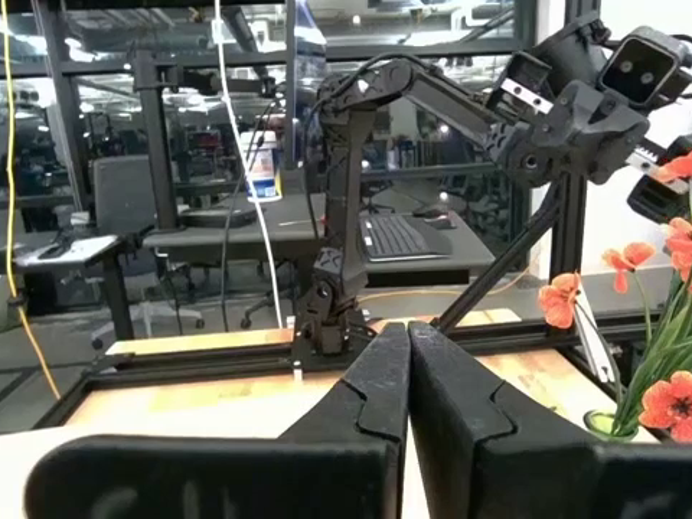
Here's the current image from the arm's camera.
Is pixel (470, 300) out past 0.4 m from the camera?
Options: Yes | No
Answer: Yes
